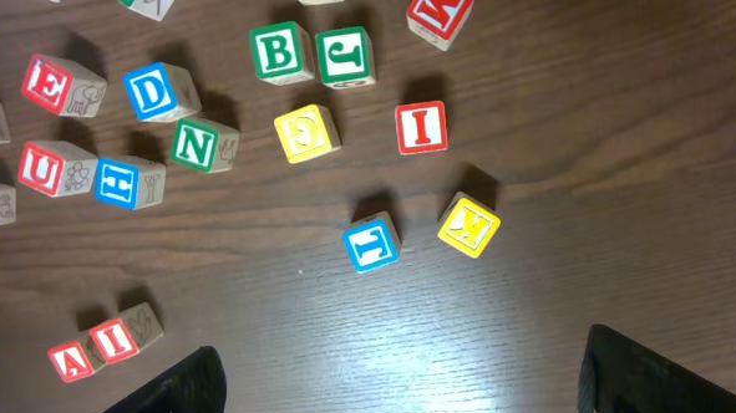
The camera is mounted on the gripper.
1. If the yellow block at (x=471, y=225) rolls and bumps the cube at (x=64, y=87), does the cube at (x=64, y=87) get pushed right or left as the camera sees it?
left
2. If a robot told to pick up whichever of the cube at (x=64, y=87) or the yellow block at (x=471, y=225) is on the right grabbed the wrong one, which did it grab?
the cube
3. After applying np.flipud to the image, which would appear lower, the cube at (x=64, y=87) or the yellow block at (x=471, y=225)?
the cube
